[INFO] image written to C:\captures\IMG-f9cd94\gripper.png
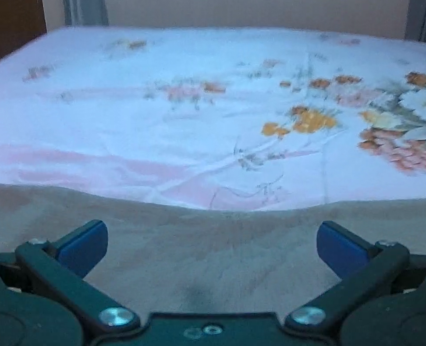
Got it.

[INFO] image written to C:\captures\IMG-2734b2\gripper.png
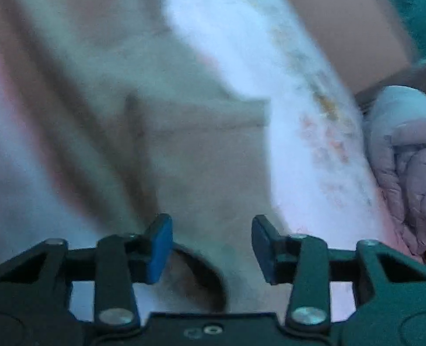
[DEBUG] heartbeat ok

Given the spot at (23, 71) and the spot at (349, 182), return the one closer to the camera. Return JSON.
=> {"value": "spot at (23, 71)"}
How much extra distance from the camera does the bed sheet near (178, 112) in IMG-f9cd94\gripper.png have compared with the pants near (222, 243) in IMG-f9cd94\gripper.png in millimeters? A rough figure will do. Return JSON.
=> {"value_mm": 219}
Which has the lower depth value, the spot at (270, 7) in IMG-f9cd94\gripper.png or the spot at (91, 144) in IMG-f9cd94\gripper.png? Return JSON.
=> {"value": "spot at (91, 144) in IMG-f9cd94\\gripper.png"}
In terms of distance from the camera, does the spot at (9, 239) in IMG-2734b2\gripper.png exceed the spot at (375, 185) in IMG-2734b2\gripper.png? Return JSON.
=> {"value": false}
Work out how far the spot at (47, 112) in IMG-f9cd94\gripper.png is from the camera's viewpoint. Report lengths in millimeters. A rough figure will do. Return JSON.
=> {"value_mm": 523}
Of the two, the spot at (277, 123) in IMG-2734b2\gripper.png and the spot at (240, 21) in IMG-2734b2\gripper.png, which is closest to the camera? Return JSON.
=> {"value": "spot at (277, 123) in IMG-2734b2\\gripper.png"}
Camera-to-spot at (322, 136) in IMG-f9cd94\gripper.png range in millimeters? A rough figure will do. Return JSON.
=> {"value_mm": 421}
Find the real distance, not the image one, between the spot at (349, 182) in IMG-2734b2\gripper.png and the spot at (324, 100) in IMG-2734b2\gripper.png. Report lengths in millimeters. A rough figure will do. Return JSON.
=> {"value_mm": 238}
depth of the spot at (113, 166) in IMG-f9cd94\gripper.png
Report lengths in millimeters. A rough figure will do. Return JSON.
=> {"value_mm": 386}
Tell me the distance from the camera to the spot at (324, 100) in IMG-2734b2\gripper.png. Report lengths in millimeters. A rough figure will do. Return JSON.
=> {"value_mm": 689}
